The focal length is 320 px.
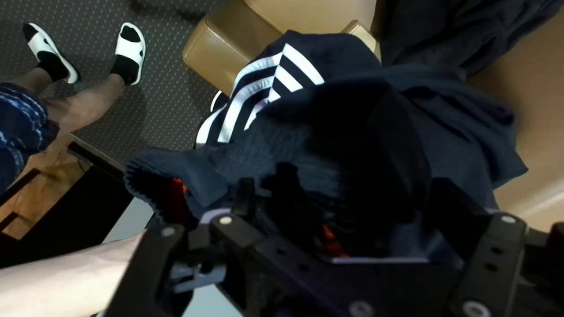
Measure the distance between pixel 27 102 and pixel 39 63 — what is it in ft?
2.129

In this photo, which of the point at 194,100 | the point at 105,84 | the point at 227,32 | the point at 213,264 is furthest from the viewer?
the point at 194,100

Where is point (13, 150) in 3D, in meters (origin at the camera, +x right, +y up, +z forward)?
(-0.688, 0.023, 0.822)

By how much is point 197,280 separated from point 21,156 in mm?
990

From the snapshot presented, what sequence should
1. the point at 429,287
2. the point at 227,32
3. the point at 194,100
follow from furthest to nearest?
1. the point at 194,100
2. the point at 227,32
3. the point at 429,287

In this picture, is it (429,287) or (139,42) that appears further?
(139,42)

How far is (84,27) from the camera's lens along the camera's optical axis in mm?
1315

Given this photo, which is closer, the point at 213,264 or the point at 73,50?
the point at 213,264

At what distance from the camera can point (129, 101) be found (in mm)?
1508

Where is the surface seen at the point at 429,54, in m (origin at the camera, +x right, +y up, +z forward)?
(0.316, 0.227, 0.701)

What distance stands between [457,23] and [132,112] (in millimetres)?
1400

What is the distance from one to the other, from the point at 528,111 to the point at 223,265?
0.705m

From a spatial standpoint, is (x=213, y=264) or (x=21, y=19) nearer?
(x=213, y=264)

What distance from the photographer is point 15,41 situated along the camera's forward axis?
138.4cm

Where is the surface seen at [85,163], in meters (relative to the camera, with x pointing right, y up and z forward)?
(-1.076, -0.021, 1.749)

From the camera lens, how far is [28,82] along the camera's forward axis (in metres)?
1.201

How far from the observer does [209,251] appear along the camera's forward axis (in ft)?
0.365

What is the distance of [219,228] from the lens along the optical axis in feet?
0.364

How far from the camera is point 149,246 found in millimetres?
100

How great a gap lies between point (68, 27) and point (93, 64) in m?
0.161

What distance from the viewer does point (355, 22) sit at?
769mm

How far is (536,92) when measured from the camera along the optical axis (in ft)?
2.004

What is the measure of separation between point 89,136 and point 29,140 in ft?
2.852
